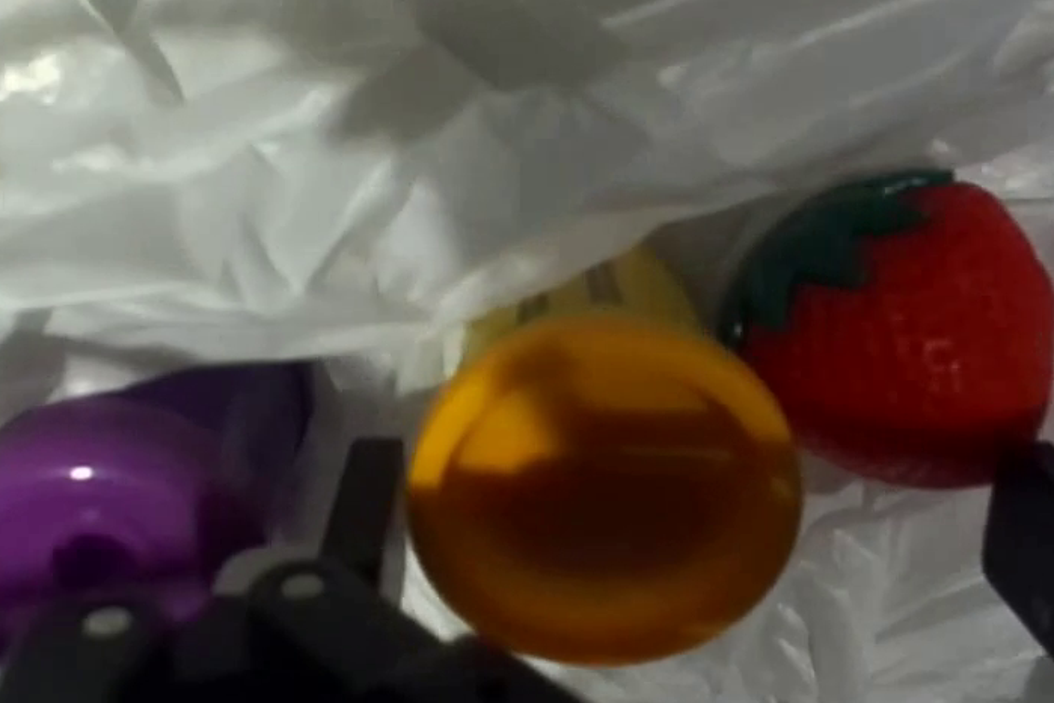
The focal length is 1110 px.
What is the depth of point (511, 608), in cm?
15.0
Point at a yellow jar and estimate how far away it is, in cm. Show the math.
Pixel: (603, 483)
Edges: (448, 601), (740, 362)
Size in pixels = sqrt((740 - 448)**2 + (601 - 362)**2) = 377 px
Actual size ~ 5.0 cm
Depth = focal length * actual size / size in pixels = 1110 * 5.0 / 377 = 14.7 cm
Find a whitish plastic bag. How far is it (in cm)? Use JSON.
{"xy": [95, 174], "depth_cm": 12.9}
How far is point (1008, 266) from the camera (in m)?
0.154
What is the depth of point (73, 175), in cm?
12.9
